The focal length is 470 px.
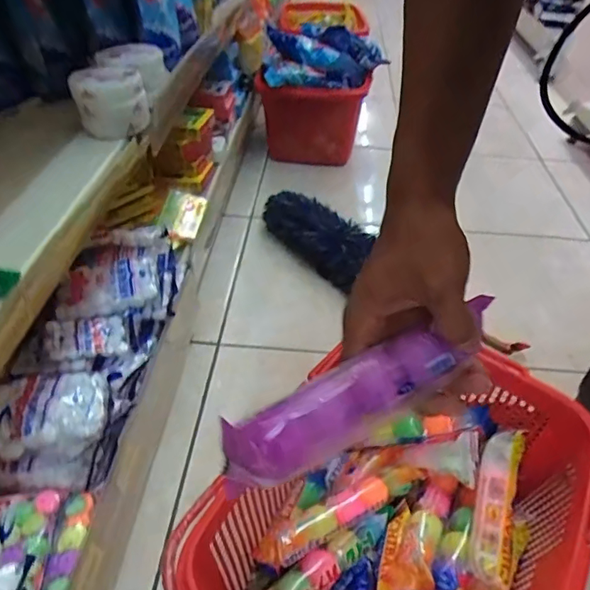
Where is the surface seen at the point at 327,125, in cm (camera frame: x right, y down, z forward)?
(8.1, -42.9, 119.2)

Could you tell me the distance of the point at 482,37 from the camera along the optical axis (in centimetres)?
32.9

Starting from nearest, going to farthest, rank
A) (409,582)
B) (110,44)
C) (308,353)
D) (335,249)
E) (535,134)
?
(409,582) < (110,44) < (308,353) < (335,249) < (535,134)

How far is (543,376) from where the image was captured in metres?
0.828

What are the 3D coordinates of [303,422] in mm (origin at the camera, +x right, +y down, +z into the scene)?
(4, 68, 252)

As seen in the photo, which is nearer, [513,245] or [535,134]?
[513,245]

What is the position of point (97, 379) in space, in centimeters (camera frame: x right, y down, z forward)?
(-21.2, 9.1, 50.6)

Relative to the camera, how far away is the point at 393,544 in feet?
1.741

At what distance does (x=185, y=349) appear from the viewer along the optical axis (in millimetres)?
811

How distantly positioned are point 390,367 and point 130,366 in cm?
37.9

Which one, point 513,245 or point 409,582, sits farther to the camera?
point 513,245

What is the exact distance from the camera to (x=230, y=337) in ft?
2.778

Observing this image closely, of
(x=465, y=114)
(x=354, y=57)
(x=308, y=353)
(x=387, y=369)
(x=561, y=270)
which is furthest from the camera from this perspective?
(x=354, y=57)

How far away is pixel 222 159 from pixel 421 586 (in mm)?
848

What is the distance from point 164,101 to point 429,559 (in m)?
0.654

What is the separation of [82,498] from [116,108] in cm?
43.0

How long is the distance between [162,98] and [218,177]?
30.3 cm

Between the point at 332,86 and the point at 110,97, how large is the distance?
27.83 inches

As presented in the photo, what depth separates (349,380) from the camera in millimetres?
277

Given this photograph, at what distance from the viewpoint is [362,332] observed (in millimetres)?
310

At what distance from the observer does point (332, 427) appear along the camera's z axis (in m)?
0.258

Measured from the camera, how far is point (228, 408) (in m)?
0.712
